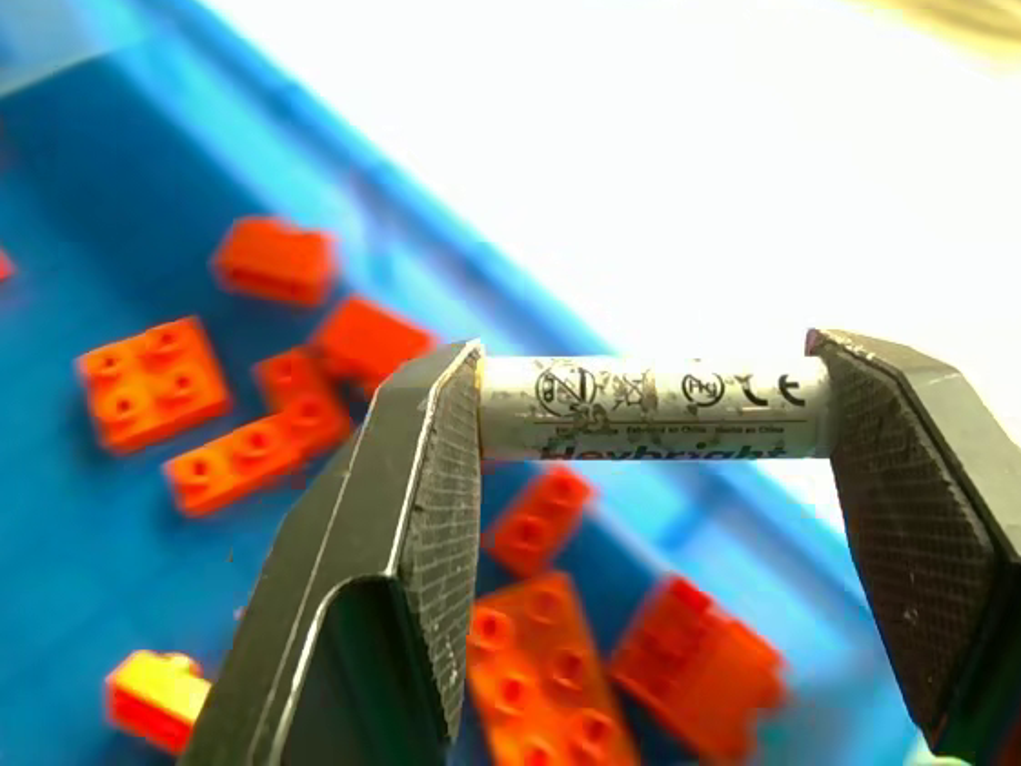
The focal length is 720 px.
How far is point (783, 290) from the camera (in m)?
0.26
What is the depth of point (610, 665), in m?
0.17
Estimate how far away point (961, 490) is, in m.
0.06
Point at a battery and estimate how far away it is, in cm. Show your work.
Location: (646, 410)
Edges: (480, 410), (826, 404)
Apparent size = √((826 - 480)² + (410 - 404)²) = 346 px
True size ≈ 4.5 cm
Distance = focal length × true size / apparent size = 720 × 4.5 / 346 = 9.4 cm
